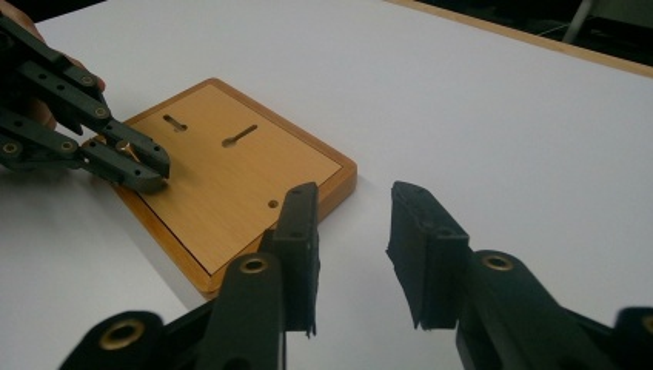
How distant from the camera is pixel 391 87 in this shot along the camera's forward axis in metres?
0.319

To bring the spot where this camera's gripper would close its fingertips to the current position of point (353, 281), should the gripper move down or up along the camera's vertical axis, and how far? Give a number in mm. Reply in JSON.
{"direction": "down", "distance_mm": 49}

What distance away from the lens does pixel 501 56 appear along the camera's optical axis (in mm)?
346

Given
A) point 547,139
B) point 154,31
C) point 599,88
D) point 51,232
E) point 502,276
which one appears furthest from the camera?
point 154,31

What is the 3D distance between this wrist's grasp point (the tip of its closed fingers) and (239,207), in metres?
0.107

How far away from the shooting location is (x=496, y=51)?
13.89 inches

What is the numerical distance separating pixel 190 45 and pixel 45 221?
24.4 cm

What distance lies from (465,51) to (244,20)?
0.269 meters

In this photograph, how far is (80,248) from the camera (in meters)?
0.210

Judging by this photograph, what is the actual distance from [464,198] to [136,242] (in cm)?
21.9

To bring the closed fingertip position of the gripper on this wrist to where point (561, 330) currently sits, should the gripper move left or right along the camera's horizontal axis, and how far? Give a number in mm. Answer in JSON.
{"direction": "right", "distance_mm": 28}

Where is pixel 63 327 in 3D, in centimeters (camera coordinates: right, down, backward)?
(-14.1, 7.7, -17.8)

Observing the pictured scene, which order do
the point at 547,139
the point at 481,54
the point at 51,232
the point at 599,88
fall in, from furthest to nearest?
1. the point at 481,54
2. the point at 599,88
3. the point at 547,139
4. the point at 51,232

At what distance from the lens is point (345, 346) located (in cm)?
17.0

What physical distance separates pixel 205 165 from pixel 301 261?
6.77 inches

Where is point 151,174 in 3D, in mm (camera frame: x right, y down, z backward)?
(-102, -6, -196)

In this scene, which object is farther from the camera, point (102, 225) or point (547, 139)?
point (547, 139)

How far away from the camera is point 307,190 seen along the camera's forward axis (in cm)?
9.6

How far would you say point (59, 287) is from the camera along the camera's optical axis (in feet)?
0.634

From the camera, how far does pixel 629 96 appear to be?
293mm

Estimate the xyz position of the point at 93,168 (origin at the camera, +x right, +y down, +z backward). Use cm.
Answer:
(-13.7, -0.9, -19.5)

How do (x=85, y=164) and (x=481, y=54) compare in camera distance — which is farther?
(x=481, y=54)

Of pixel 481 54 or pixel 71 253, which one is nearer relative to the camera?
pixel 71 253

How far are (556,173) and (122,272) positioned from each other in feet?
0.978

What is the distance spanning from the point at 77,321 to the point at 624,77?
0.467m

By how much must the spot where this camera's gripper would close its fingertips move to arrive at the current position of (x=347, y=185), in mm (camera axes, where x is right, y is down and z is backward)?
(5, -6, -107)

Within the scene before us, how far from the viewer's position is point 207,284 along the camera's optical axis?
17.0 centimetres
